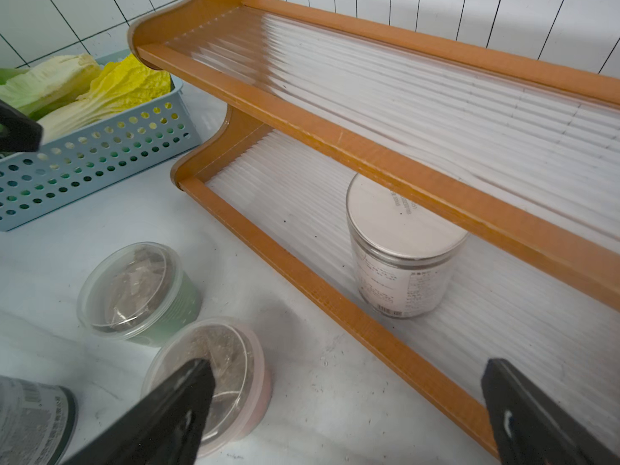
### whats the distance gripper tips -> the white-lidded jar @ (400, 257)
The white-lidded jar @ (400, 257) is located 9.1 centimeters from the end effector's fingertips.

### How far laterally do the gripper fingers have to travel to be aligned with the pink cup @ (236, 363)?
To line the gripper up with the pink cup @ (236, 363), it needs to move 7.9 centimeters to the left.

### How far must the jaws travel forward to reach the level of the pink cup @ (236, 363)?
Along the gripper's pointing direction, the pink cup @ (236, 363) lies ahead of the fingertips by 7.0 centimeters.

